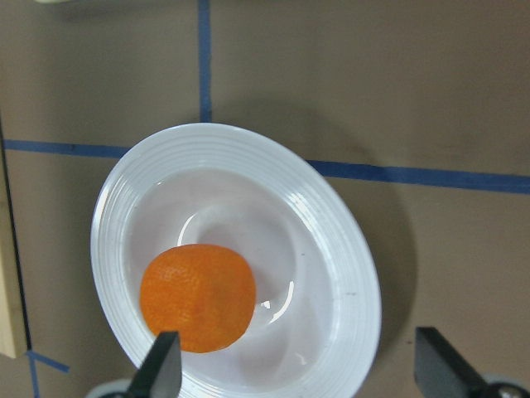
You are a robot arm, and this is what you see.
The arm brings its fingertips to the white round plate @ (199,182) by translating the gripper 6 centimetres left, 6 centimetres up and 12 centimetres forward.
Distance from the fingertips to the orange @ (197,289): 9 centimetres.
